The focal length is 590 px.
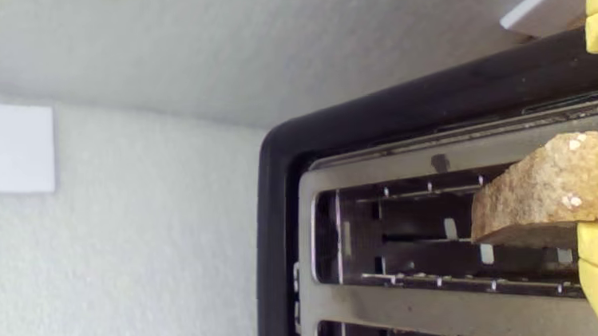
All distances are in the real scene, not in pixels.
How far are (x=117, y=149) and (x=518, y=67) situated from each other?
0.328 meters

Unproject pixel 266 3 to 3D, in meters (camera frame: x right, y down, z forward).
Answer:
(-0.024, -0.123, 0.438)

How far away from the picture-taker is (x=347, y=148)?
1.191ft

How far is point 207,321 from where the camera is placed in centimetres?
45.2

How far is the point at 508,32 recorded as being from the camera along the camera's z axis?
0.537 m

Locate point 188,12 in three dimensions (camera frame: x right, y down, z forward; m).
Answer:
(-0.081, -0.114, 0.427)

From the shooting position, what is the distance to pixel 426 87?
31.6 cm

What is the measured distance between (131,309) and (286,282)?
0.128 meters

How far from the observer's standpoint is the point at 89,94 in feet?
1.575

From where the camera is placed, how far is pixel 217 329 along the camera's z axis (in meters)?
0.452

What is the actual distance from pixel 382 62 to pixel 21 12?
30.1cm

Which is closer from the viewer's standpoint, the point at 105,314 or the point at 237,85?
the point at 105,314

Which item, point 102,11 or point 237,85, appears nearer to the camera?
point 102,11

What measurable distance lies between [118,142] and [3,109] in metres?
0.090

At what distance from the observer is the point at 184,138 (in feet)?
1.718

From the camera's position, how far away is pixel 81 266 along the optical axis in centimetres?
42.5
